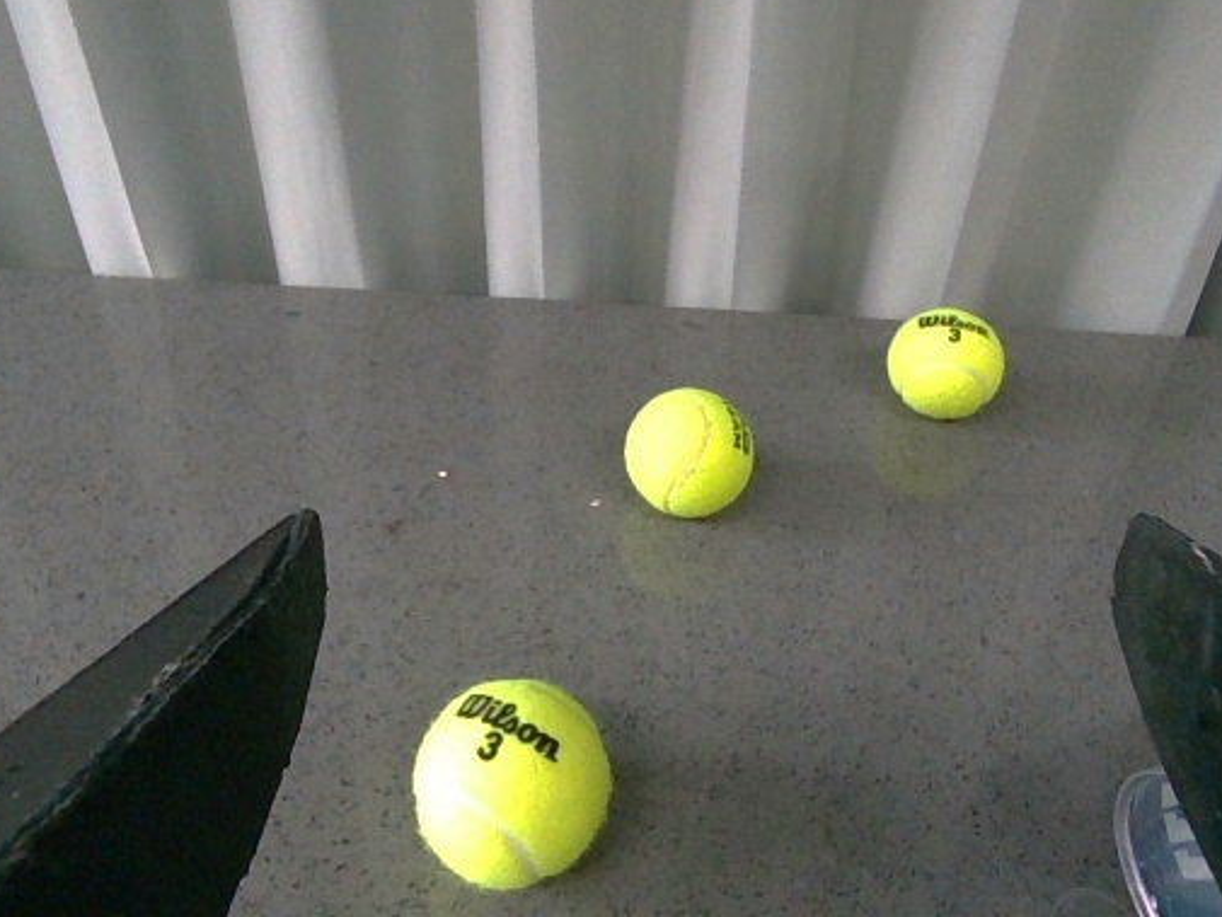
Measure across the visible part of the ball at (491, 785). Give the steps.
True size ≈ 6.7 cm
Edge pixels: (414, 785), (611, 785)
Size in pixels = 611 − 414 = 197 px
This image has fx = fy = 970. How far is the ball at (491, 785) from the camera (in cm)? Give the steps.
Depth = focal length × true size ÷ size in pixels = 970 × 6.7 ÷ 197 = 33.0 cm
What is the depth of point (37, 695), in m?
0.40
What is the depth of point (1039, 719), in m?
0.41
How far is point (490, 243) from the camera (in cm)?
70.6
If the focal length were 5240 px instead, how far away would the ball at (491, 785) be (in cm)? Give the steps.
Depth = focal length × true size ÷ size in pixels = 5240 × 6.7 ÷ 197 = 178.2 cm
